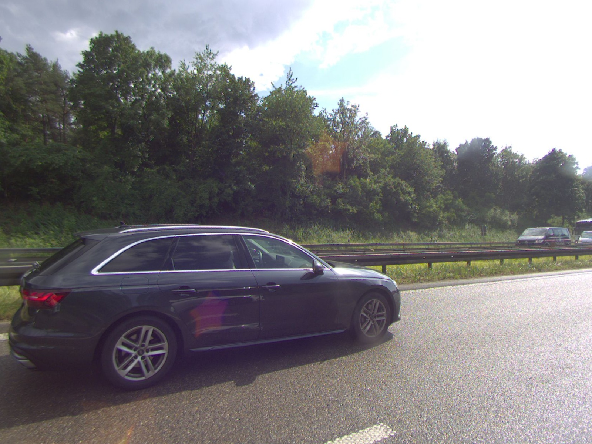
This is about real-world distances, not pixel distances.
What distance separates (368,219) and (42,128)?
138 ft

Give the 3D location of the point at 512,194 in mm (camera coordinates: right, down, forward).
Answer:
(40785, -4975, 70297)

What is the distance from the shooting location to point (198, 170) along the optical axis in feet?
123

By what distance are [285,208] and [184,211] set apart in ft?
36.3

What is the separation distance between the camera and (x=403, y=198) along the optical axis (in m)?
47.1

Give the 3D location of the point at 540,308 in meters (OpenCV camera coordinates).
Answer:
(4.53, 1.53, 6.91)

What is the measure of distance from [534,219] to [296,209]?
165 ft

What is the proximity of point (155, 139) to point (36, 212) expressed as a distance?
3079 cm

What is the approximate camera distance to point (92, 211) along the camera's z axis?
30640mm

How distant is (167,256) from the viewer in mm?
4756

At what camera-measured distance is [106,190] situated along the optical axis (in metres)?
31.1

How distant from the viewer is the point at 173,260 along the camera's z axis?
4.83 metres

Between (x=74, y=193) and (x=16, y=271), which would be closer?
(x=16, y=271)

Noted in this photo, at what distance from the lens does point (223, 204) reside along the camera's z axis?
38.3 metres

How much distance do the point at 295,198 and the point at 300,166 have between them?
631 cm

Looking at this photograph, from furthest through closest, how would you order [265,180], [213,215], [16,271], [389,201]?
[389,201] → [265,180] → [213,215] → [16,271]

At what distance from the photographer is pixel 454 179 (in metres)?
64.6

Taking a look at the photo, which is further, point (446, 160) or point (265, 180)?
point (446, 160)

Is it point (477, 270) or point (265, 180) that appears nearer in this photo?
point (477, 270)

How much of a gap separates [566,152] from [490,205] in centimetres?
1649

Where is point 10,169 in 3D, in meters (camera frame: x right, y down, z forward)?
(-22.64, -4.03, 28.21)

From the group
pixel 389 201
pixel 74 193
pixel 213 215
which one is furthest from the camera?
pixel 389 201

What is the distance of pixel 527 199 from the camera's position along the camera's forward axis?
225 feet
